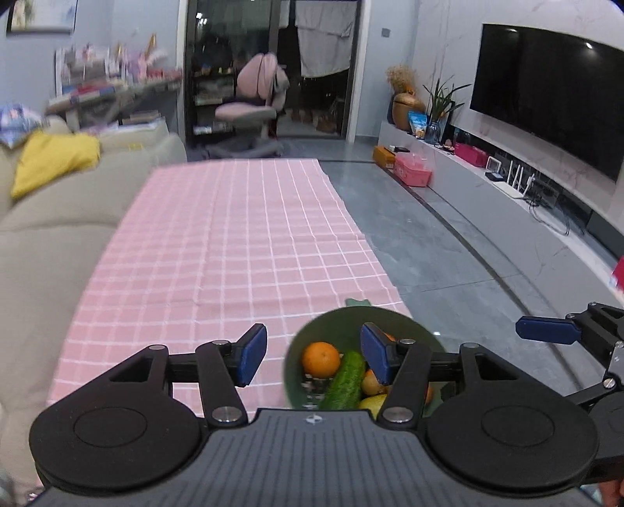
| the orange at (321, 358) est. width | 4.5 cm |
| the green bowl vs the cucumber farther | The green bowl |
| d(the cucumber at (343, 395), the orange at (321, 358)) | 5.4 cm |
